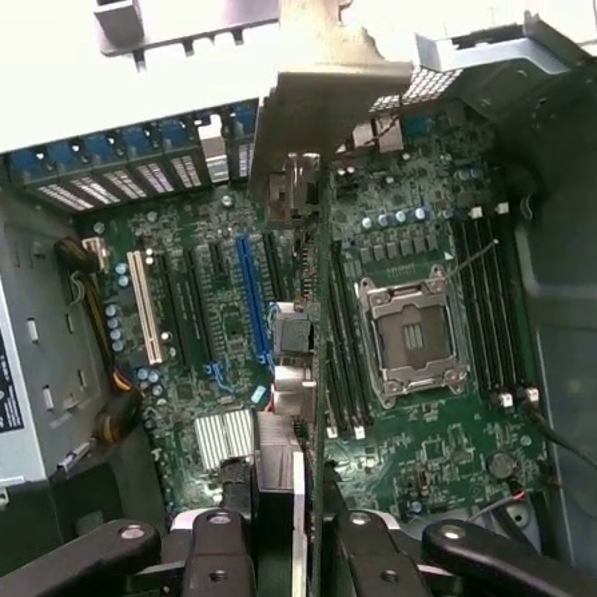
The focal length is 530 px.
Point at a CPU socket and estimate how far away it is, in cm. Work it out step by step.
Position in the image: (408, 319)
Edges: (403, 285), (421, 390)
Apparent span = √((421 - 403)² + (390 - 285)²) = 107 px
Physical span ≈ 8.2 cm
Depth = focal length · physical span / apparent span = 530 · 8.2 / 107 = 40.6 cm
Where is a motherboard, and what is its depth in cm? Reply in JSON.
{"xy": [429, 363], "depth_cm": 40.2}
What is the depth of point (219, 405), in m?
0.41
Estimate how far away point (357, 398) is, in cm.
40.6
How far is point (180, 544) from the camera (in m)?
0.11
